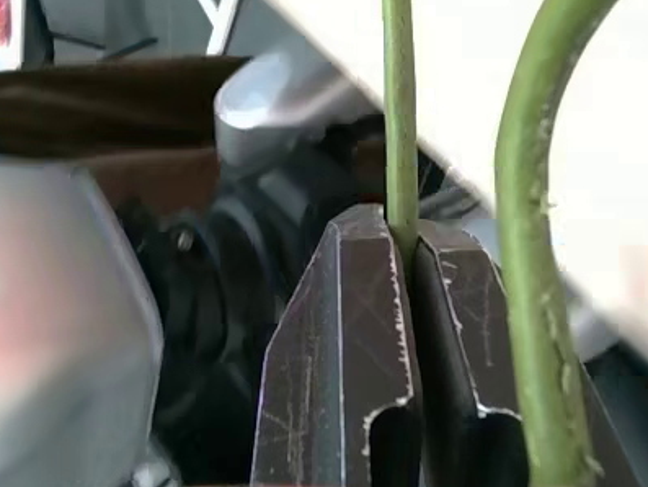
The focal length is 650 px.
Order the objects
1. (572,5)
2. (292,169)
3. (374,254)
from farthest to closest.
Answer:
(292,169) > (374,254) > (572,5)

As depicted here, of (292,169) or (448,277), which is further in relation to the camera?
(292,169)

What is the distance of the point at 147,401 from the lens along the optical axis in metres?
0.271

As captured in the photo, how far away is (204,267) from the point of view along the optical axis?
325 millimetres

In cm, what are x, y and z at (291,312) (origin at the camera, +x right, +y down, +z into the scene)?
(-0.4, 0.8, 7.6)

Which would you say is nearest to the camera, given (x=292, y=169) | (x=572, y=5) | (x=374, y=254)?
(x=572, y=5)

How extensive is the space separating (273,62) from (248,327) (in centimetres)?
19.7

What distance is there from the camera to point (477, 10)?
0.158 metres

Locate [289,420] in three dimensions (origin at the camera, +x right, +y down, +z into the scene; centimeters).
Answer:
(-0.3, 1.7, 6.4)

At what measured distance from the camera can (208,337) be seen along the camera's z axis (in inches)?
12.25

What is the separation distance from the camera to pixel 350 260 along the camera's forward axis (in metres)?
0.073

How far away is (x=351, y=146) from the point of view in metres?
0.412

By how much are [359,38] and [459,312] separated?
0.141 m

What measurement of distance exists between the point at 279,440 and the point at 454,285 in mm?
24

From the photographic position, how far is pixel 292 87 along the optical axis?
0.417 metres

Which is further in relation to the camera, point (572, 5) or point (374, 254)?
point (374, 254)

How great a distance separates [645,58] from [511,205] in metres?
0.091

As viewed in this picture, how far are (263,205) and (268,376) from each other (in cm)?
29.8

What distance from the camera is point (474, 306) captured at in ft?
0.220

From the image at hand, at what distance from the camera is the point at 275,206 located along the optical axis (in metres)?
0.364

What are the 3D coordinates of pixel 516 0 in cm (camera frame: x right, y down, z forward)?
(4.6, -5.8, 14.9)

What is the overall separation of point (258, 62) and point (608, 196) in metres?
0.341
